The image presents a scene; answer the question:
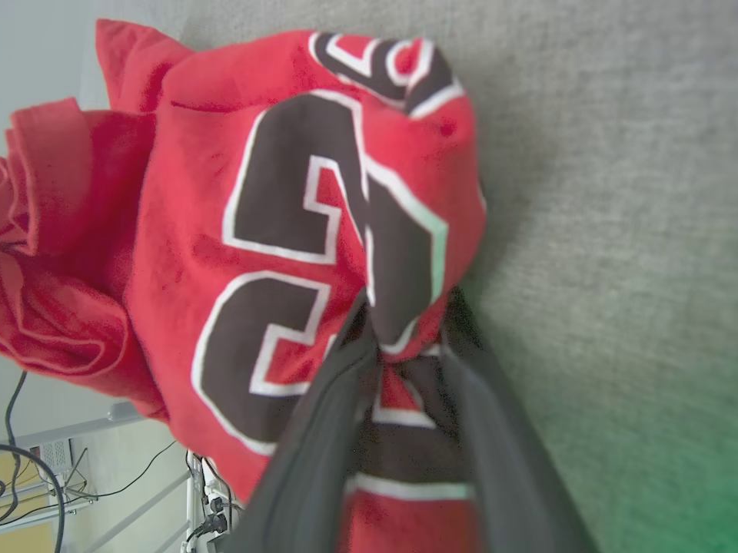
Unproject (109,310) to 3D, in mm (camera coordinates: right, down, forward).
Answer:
(-100, 13, 153)

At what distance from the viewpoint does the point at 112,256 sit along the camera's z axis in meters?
0.16

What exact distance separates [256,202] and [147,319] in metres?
0.06

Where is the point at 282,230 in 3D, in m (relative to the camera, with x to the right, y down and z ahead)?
(-0.023, -0.013, 0.105)

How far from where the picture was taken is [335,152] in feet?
0.33

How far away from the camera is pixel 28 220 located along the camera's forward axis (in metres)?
0.15

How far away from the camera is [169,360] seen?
12.9 cm

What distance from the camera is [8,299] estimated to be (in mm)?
154

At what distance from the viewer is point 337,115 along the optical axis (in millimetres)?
96

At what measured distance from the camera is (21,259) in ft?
0.51

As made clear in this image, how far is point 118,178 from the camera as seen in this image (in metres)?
0.16

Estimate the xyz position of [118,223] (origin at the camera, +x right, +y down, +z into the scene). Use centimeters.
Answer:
(-10.3, -2.2, 16.2)

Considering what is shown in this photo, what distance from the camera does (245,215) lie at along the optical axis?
10.7 cm

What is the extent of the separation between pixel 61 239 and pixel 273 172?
10.3 cm
